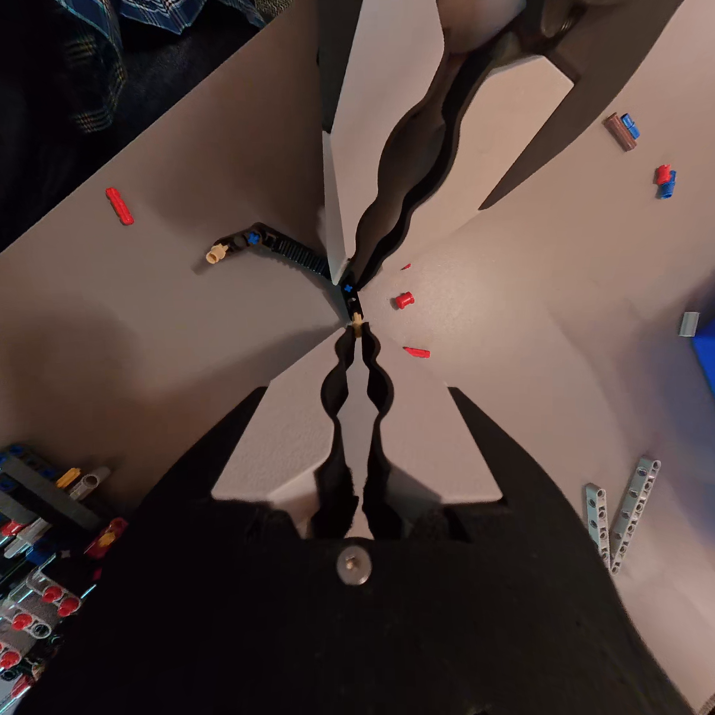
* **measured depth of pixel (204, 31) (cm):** 20.2
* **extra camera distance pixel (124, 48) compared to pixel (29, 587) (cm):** 7.1
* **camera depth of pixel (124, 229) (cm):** 14.1
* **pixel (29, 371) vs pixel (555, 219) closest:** pixel (29, 371)
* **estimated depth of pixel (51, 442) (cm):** 14.6
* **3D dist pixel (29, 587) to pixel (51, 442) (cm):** 5.9
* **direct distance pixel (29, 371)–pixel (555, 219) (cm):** 28.9
